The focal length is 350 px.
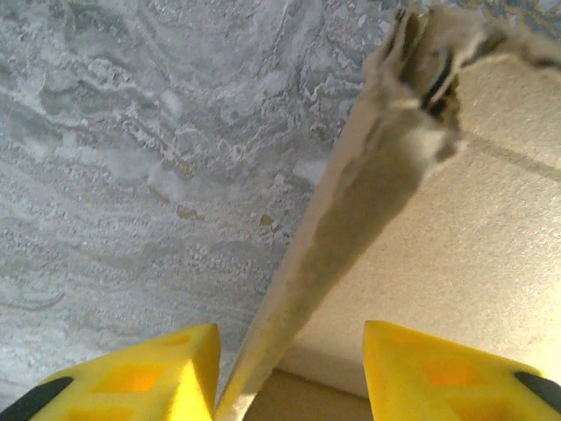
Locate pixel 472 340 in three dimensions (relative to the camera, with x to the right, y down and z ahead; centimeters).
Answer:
(8.7, 6.0, 15.8)

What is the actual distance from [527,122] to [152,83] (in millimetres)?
137

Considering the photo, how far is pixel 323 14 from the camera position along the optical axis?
4.74 inches

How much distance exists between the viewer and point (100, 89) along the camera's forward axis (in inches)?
5.24

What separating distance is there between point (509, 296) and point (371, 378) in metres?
0.097

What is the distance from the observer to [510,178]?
12.6cm

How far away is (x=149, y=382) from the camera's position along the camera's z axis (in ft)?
0.235

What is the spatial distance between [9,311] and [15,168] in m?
0.076

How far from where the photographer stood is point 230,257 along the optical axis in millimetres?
153

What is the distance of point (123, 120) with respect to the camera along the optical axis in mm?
136

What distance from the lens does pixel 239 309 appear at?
0.161 meters

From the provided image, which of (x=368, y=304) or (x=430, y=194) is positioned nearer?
(x=430, y=194)

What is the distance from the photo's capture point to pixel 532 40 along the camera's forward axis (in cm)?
11.8

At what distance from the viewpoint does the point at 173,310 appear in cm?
16.4

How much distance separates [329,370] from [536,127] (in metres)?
0.136

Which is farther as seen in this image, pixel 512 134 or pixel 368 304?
pixel 368 304

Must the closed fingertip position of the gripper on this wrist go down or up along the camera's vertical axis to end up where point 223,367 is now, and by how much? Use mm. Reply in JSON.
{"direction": "down", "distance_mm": 44}

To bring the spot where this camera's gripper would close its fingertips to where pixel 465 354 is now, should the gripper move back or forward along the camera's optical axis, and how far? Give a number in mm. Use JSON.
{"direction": "back", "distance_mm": 24}

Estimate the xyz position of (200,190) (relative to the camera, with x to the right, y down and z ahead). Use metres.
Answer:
(-0.035, -0.008, 0.144)

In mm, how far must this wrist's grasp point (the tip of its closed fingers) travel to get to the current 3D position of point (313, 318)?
67

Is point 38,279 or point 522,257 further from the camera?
point 38,279

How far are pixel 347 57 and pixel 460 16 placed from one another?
40 mm

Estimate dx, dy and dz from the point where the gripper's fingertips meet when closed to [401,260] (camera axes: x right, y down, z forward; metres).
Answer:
(0.047, -0.015, 0.049)

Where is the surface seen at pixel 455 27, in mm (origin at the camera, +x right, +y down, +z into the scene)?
(58, -62, 115)

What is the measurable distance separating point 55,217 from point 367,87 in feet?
0.469
